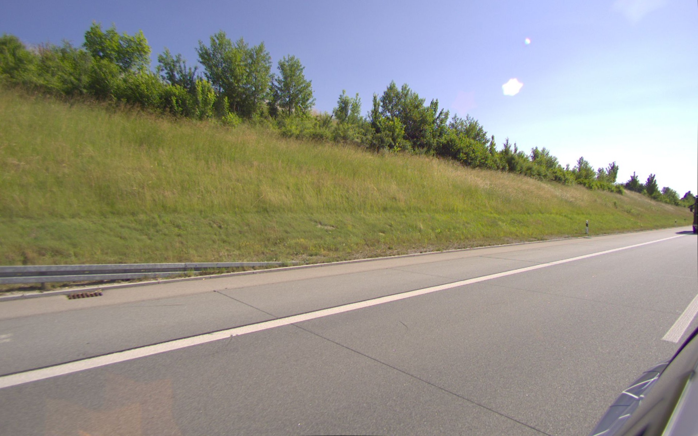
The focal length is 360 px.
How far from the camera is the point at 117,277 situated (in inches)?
294

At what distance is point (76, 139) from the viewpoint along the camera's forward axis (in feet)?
43.8

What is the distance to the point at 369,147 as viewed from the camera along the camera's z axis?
93.6 feet

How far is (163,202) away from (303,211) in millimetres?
5235

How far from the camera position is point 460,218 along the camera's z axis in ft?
70.3

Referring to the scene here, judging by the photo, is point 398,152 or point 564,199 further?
point 564,199

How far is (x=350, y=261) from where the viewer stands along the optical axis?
37.2ft

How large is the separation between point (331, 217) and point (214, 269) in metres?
7.13

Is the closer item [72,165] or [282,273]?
[282,273]

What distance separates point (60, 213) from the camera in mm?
9526

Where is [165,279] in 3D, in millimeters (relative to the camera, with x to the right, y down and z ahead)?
(-3910, 1374, 7895)

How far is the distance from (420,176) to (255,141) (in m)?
12.2

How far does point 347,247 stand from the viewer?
1269 cm

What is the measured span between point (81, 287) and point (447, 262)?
9.42 metres

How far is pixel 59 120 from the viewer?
14110 mm

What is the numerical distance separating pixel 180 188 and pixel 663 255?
18.2 meters

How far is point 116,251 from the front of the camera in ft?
29.1

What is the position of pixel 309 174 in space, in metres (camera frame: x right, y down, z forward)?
(-1.84, -2.01, 19.11)

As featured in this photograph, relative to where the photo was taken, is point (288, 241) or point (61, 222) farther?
point (288, 241)

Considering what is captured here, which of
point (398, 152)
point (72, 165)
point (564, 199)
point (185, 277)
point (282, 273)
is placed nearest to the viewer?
point (185, 277)

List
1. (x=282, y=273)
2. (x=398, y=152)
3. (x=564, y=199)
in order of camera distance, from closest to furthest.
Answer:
(x=282, y=273), (x=398, y=152), (x=564, y=199)

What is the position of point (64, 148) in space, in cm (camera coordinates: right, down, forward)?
(-934, -209, 1202)

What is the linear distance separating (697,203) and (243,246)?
4651 centimetres
